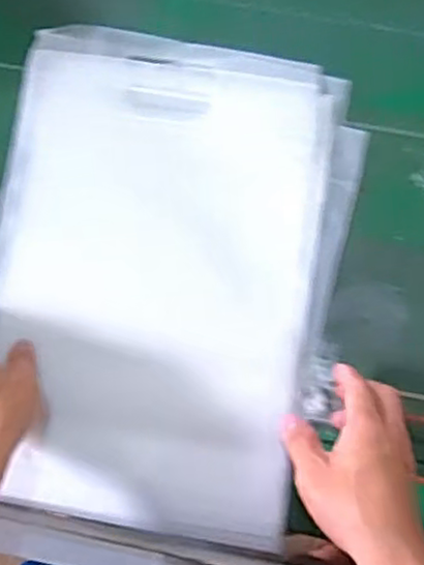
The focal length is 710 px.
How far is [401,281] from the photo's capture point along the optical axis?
1.945 ft

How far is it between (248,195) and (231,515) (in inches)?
10.16

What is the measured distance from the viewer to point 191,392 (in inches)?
22.76

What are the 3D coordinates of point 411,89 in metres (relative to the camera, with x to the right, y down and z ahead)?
(0.172, -0.167, 0.628)

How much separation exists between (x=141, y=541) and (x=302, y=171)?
1.068 feet

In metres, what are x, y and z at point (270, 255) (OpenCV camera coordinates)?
(0.047, -0.022, 0.588)

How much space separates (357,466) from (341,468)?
0.012m

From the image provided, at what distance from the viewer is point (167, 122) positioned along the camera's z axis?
0.595m

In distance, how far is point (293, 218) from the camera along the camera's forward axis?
590 mm

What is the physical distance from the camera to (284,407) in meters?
0.565

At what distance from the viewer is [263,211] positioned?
0.592m

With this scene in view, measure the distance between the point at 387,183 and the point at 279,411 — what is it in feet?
0.689

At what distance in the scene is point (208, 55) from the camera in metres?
0.608

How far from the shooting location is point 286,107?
0.599 metres

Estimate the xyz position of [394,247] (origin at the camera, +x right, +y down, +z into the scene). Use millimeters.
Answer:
(150, -28, 596)

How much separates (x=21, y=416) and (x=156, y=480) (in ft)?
0.432

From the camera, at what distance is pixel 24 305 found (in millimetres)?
575

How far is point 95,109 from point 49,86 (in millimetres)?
44
